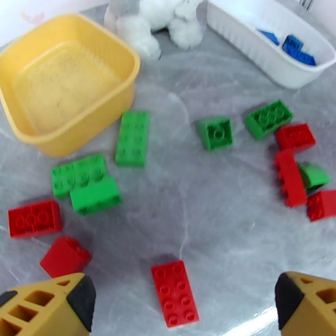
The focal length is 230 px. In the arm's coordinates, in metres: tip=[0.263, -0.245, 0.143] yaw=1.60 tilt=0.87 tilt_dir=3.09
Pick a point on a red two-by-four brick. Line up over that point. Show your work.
Red two-by-four brick: pixel (175, 292)
Spot straight below the gripper: (174, 274)
Offset right in the image ≈ 0.001 m
Offset up in the image ≈ -0.018 m
Image right, in the arm's axes = (cos(yaw), sin(yaw)) = (cos(1.60), sin(1.60)) = (-0.029, 1.000)
Image up, in the arm's axes = (-sin(yaw), cos(yaw)) = (-1.000, -0.029)
Move = offset right × image right + offset up × image up = 0.001 × (-0.029, 1.000) + (-0.018) × (-1.000, -0.029) = (0.018, 0.002) m
New position = tip + move = (0.263, -0.245) + (0.018, 0.002) = (0.281, -0.243) m
Length of the move = √(0.018² + 0.002²) = 0.018 m
Lined up already (within 0.02 m)? 0.018 < 0.02, so yes
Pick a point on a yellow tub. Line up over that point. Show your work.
Yellow tub: pixel (82, 133)
Spot straight below the gripper: (174, 274)
Offset right in the image ≈ -0.101 m
Offset up in the image ≈ 0.134 m
Image right, in the arm's axes = (cos(yaw), sin(yaw)) = (cos(1.60), sin(1.60)) = (-0.029, 1.000)
Image up, in the arm's axes = (-sin(yaw), cos(yaw)) = (-1.000, -0.029)
Move = offset right × image right + offset up × image up = -0.101 × (-0.029, 1.000) + 0.134 × (-1.000, -0.029) = (-0.131, -0.105) m
New position = tip + move = (0.263, -0.245) + (-0.131, -0.105) = (0.132, -0.350) m
Length of the move = √((-0.131)² + (-0.105)²) = 0.168 m
Lined up already (within 0.02 m)? 0.168 ≥ 0.02, so no
